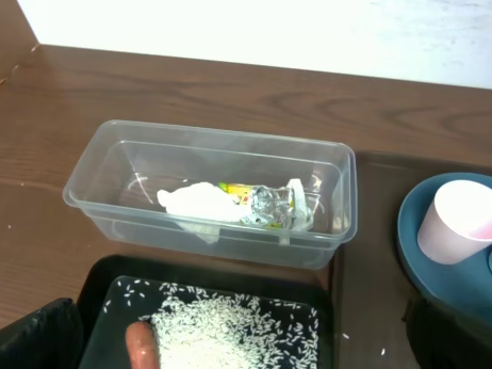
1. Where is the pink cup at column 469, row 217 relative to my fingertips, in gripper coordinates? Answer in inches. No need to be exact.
right 10 inches, down 5 inches, forward 10 inches
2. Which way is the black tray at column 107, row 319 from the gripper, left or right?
left
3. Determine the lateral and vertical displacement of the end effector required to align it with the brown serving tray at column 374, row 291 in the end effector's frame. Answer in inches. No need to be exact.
right 6 inches, down 8 inches
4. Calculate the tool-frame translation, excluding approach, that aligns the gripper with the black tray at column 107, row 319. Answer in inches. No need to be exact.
left 6 inches, down 9 inches
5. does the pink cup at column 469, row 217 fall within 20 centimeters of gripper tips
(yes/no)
no
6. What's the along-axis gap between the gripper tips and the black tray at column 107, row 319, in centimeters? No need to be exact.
22 centimeters
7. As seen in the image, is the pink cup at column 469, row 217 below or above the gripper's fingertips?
above
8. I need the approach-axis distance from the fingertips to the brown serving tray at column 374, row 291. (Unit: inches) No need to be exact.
9 inches
